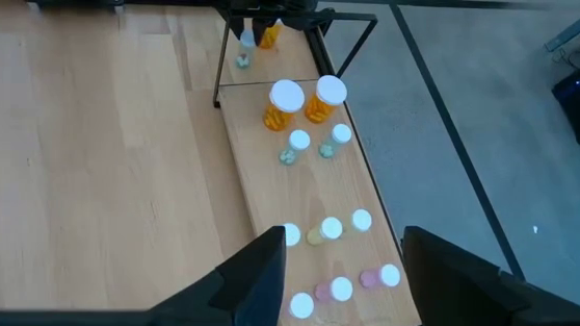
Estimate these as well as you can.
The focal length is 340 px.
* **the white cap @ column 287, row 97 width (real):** 0.046 meters
